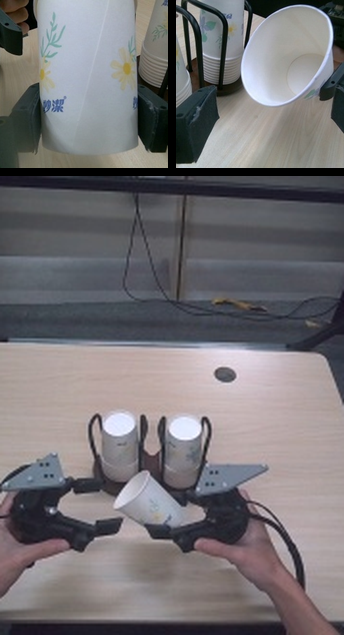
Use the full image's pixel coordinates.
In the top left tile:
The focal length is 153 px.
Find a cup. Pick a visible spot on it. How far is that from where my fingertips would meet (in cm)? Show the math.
Where the fingertips would meet: pixel (85, 92), depth: about 11.2 cm
Cup: pixel (87, 76), depth: about 5.9 cm
Ahead = object depth - fingertip depth = 5.9 - 11.2 = -5.3 cm
Right of the fingertips: about -0.3 cm
Down from the fingertips: about -0.9 cm
Total distance = sqrt(ahead^2 + right^2 + down^2) = sqrt((-5.3)^2 + (-0.3)^2 + (-0.9)^2) = 5.4 cm
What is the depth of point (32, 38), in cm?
41.1
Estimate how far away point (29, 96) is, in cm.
7.4
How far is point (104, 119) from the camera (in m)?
0.06
